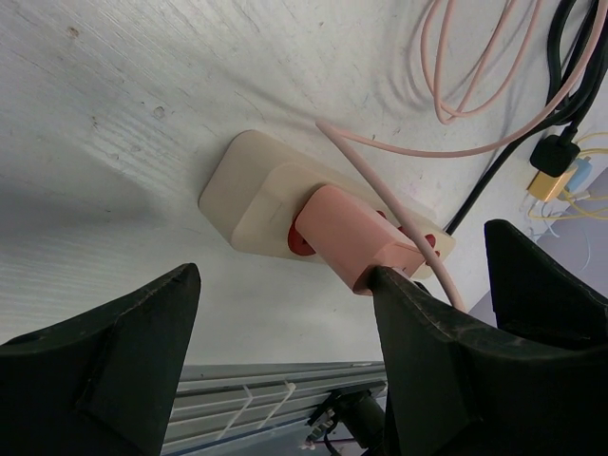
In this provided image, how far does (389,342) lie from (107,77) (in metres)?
0.122

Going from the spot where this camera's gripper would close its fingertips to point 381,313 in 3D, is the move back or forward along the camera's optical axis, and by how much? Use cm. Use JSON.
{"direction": "back", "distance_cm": 1.9}

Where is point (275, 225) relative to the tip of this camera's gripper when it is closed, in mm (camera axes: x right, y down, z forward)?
(-4, -19, 14)

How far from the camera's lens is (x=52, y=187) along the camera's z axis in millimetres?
127

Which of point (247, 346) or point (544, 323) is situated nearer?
point (544, 323)

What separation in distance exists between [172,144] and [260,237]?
0.052 meters

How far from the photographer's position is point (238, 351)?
279mm

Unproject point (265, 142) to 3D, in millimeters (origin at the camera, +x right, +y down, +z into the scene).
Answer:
(-13, -38, 157)

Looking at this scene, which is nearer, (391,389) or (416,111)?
(391,389)

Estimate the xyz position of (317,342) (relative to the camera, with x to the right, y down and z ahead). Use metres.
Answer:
(0.020, 0.108, 0.362)

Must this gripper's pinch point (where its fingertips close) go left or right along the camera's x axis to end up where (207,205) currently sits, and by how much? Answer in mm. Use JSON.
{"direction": "left", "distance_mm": 33}

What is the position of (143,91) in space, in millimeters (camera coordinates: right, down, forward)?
(-52, -47, 125)

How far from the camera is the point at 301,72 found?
158 mm

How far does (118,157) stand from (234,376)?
0.836 feet

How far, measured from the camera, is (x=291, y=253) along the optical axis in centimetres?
18.4

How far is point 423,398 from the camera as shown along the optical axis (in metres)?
0.088

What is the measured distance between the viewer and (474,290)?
2.149ft

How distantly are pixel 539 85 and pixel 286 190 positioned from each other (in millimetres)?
271

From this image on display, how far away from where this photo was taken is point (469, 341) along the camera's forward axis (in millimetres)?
73

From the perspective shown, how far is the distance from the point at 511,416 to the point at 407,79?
18.3cm

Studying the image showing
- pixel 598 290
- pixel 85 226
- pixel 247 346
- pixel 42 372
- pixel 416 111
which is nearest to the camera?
pixel 42 372

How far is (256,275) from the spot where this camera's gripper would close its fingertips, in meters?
0.084

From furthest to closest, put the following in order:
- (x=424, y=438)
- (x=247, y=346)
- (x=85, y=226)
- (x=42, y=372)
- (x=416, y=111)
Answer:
1. (x=247, y=346)
2. (x=416, y=111)
3. (x=85, y=226)
4. (x=424, y=438)
5. (x=42, y=372)

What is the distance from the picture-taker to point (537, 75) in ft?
0.947

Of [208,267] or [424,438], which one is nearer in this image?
[424,438]

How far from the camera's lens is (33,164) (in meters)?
0.119

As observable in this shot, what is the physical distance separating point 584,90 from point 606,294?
0.547 metres
